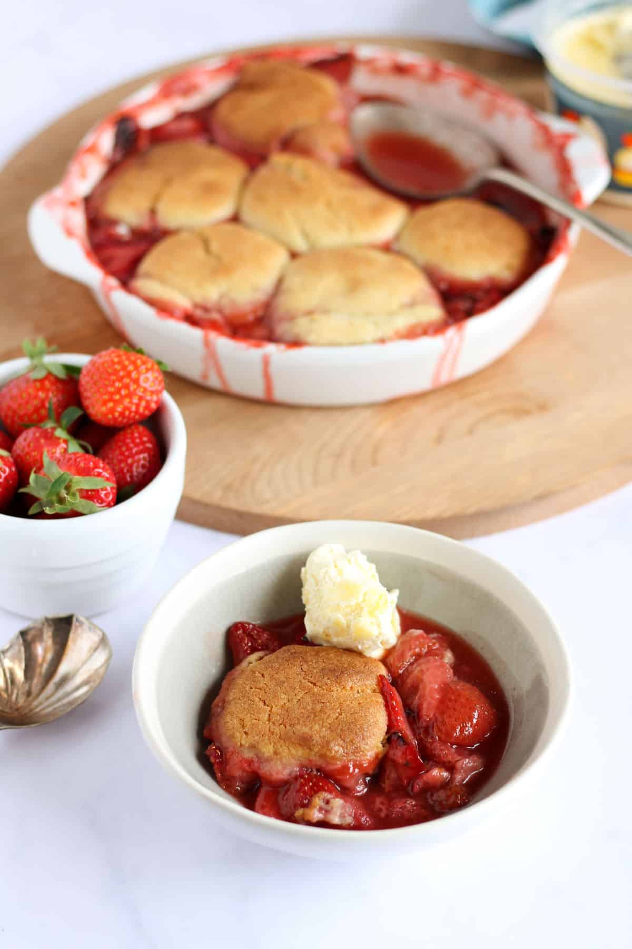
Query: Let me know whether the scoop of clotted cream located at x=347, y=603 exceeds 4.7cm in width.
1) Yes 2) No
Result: 2) No
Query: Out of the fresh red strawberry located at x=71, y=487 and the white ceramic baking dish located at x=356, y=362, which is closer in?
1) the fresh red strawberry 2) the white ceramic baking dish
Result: 1) the fresh red strawberry
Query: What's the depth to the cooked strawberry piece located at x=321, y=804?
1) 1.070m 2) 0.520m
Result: 2) 0.520m
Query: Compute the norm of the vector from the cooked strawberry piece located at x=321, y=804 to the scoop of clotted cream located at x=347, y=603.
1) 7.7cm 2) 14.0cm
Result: 1) 7.7cm
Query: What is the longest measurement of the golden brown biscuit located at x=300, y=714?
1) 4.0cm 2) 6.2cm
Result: 2) 6.2cm
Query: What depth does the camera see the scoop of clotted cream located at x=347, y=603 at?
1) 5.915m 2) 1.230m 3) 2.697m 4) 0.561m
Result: 4) 0.561m
